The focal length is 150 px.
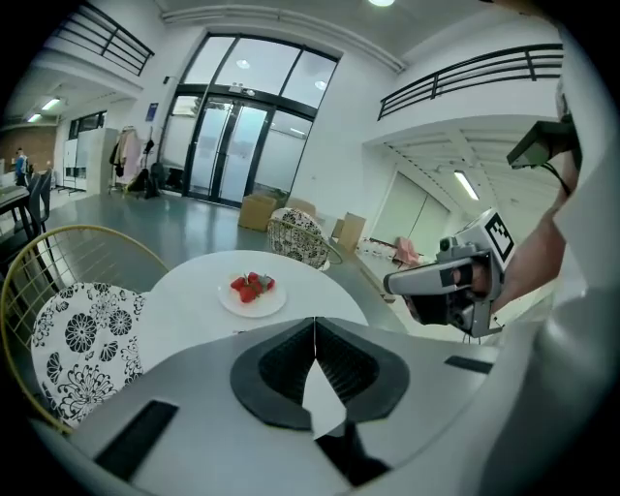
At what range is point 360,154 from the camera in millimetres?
3038

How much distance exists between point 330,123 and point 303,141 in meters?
0.733

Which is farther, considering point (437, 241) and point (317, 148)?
point (437, 241)

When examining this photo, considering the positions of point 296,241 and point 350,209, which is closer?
point 296,241

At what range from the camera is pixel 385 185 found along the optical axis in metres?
3.479

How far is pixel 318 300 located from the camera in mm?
365

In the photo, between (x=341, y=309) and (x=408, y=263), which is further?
(x=408, y=263)

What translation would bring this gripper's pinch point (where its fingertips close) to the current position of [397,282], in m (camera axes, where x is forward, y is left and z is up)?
(0.043, -0.089, 0.013)

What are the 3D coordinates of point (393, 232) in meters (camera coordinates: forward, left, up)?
(4.252, -2.526, 0.454)

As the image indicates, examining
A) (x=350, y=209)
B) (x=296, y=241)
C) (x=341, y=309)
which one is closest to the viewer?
(x=341, y=309)

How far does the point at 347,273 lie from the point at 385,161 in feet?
10.001

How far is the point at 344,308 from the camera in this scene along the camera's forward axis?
366 mm

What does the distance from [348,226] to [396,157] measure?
7.486 ft

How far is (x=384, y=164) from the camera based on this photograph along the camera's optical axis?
10.576ft

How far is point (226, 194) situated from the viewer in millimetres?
3068

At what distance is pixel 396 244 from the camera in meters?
4.453

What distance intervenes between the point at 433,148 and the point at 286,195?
3276mm

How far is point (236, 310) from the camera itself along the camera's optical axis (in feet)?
0.806

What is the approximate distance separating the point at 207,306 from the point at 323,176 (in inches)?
133.71

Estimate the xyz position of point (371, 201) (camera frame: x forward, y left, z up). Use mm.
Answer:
(3601, -1528, 1190)

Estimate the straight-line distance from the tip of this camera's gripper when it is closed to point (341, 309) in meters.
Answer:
0.278

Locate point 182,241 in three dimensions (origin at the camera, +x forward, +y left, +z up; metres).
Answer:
(1.570, 1.721, 0.076)

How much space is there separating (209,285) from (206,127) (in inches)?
160.05

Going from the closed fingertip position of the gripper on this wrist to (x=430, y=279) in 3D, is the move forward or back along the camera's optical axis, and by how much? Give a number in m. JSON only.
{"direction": "forward", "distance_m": 0.021}

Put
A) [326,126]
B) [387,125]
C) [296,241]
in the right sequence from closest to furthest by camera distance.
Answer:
[296,241] → [387,125] → [326,126]

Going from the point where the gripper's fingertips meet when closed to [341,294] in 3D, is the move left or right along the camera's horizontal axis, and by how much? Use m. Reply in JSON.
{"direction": "right", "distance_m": 0.077}

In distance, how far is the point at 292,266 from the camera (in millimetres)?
480
